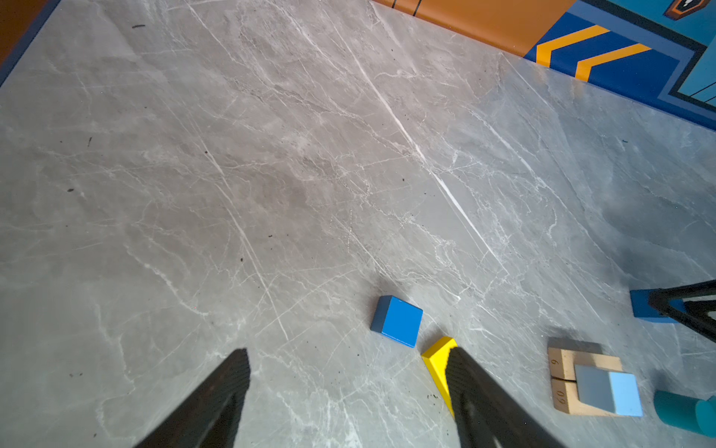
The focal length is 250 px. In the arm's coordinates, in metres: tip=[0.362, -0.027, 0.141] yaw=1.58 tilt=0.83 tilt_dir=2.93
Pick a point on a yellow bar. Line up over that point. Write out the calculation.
Yellow bar: at (437, 360)
Spot straight below the gripper: (311, 337)
Offset right in the image ≈ 0.108 m
Offset up in the image ≈ -0.019 m
Image right, in the arm's axes = (cos(yaw), sin(yaw)) = (cos(1.58), sin(1.58)) = (-0.009, 1.000)
Image up, in the arm's axes = (-sin(yaw), cos(yaw)) = (-1.000, -0.009)
Move = offset right * image right + offset up * image up = 0.108 * (-0.009, 1.000) + (-0.019) * (-1.000, -0.009) = (0.018, 0.108) m
Target = tip + move = (0.362, -0.027) + (0.018, 0.108) = (0.380, 0.081) m
Length of the move = sqrt(0.018^2 + 0.108^2) = 0.109 m
Already lined up (within 0.02 m)? 0.109 >= 0.02, so no
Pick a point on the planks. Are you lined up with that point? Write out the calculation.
Planks: at (562, 362)
Spot straight below the gripper: (311, 337)
Offset right in the image ≈ 0.243 m
Offset up in the image ≈ -0.025 m
Image right, in the arm's axes = (cos(yaw), sin(yaw)) = (cos(1.58), sin(1.58)) = (-0.009, 1.000)
Image up, in the arm's axes = (-sin(yaw), cos(yaw)) = (-1.000, -0.009)
Move = offset right * image right + offset up * image up = 0.243 * (-0.009, 1.000) + (-0.025) * (-1.000, -0.009) = (0.023, 0.243) m
Target = tip + move = (0.362, -0.027) + (0.023, 0.243) = (0.385, 0.216) m
Length of the move = sqrt(0.023^2 + 0.243^2) = 0.244 m
Lined up (within 0.02 m)? 0.244 >= 0.02, so no
